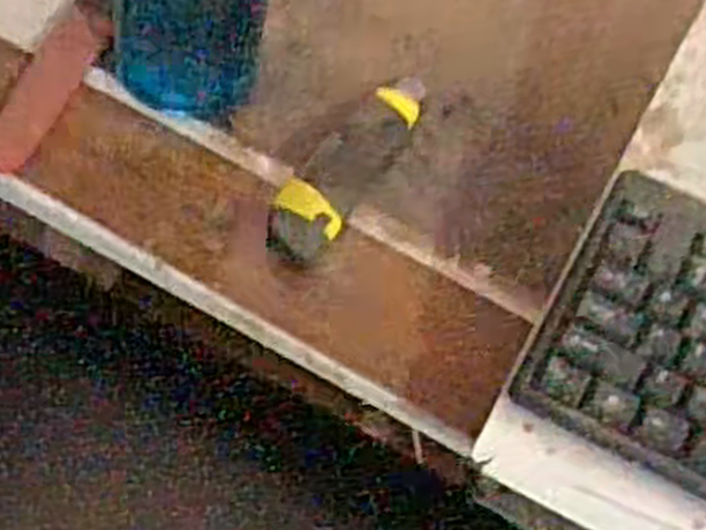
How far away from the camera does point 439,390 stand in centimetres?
53.2

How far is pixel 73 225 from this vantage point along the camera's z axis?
548 mm

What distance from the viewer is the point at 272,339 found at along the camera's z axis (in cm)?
54.2

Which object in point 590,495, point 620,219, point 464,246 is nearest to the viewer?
point 590,495

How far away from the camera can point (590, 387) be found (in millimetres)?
482

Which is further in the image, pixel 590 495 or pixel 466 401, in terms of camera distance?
pixel 466 401

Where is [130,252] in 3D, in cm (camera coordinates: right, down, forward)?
(-12.3, -0.7, 54.4)

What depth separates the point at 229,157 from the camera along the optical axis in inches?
23.10

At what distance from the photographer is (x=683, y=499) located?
0.470 meters

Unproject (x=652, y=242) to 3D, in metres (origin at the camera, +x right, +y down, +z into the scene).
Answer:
(0.142, -0.010, 0.513)

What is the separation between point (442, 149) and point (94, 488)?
28.9cm

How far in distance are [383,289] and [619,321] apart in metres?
0.127

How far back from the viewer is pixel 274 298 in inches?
21.50

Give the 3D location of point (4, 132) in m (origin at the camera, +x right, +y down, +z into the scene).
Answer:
(-0.198, -0.075, 0.560)

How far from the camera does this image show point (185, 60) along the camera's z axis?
0.560 meters

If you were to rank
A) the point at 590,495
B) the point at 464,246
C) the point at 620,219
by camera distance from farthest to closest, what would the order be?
the point at 464,246 → the point at 620,219 → the point at 590,495

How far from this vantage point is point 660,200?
1.710 ft

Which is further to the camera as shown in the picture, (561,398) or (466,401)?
(466,401)

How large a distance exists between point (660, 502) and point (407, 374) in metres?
0.138

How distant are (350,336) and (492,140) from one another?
0.153 metres

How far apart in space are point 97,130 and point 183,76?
6.2cm

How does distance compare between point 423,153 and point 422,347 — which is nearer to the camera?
point 422,347

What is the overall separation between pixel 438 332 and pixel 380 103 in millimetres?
150
